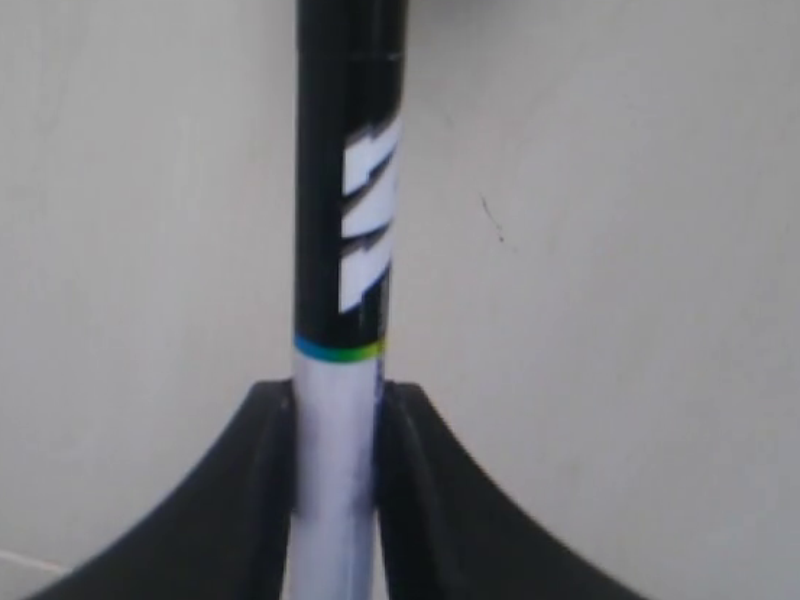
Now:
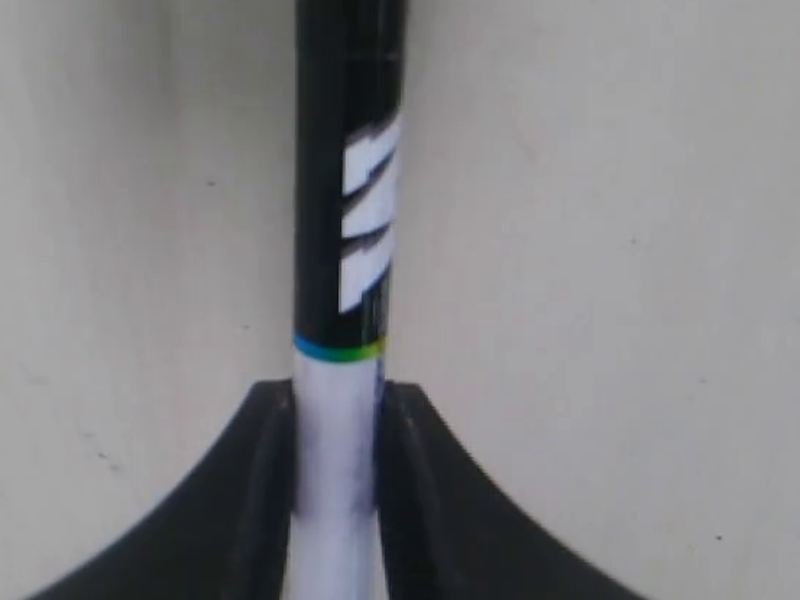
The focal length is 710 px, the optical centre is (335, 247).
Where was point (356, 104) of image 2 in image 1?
moved
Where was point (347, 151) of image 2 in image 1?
moved
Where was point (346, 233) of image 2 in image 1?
moved
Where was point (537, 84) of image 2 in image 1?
out of view
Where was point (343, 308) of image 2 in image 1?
moved
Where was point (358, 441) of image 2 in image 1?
moved
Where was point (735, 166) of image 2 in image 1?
out of view
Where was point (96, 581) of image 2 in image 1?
on the gripper
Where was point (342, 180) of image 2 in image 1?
moved
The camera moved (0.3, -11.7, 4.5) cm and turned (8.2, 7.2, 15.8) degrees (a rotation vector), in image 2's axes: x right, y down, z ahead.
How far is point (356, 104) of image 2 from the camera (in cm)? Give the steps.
In image 1: it moved, so can't triangulate
Depth by eye ≈ 8.9 cm
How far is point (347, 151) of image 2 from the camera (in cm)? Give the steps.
In image 1: it moved, so can't triangulate
Depth by eye ≈ 9.1 cm
